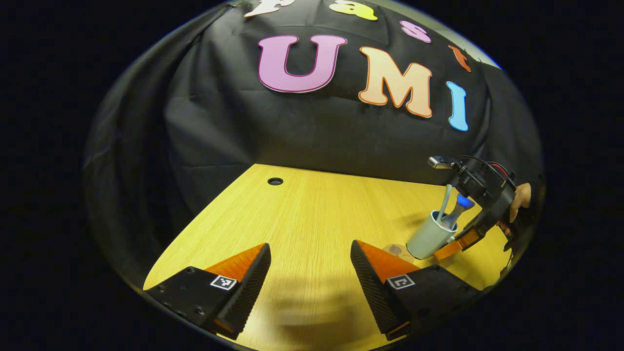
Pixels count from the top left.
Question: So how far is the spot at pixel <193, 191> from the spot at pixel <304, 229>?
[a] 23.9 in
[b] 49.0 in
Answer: [a]

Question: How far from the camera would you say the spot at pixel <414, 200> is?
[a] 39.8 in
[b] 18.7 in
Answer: [b]

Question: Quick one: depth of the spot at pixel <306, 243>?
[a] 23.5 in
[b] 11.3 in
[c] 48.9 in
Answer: [b]

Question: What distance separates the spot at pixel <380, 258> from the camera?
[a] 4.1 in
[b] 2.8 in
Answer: [a]

